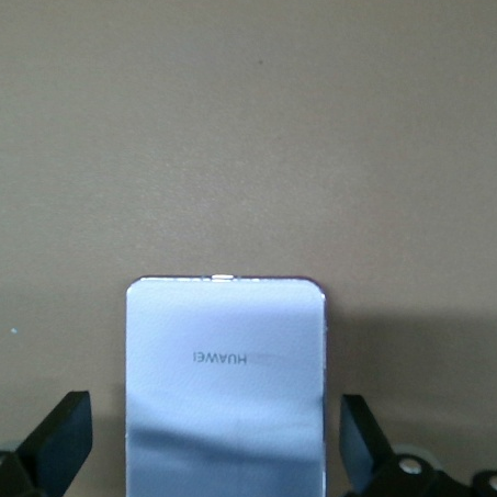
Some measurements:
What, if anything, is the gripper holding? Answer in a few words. Nothing; its fingers are open.
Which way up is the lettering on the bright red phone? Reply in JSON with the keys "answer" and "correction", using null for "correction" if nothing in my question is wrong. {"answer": "upside down", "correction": "The phone is pale lavender-blue, not bright red."}
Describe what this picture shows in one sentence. A pale lavender-blue Huawei phone lies back side up on a plain brownish-grey surface, with two black gripper fingers at the lower left and right.
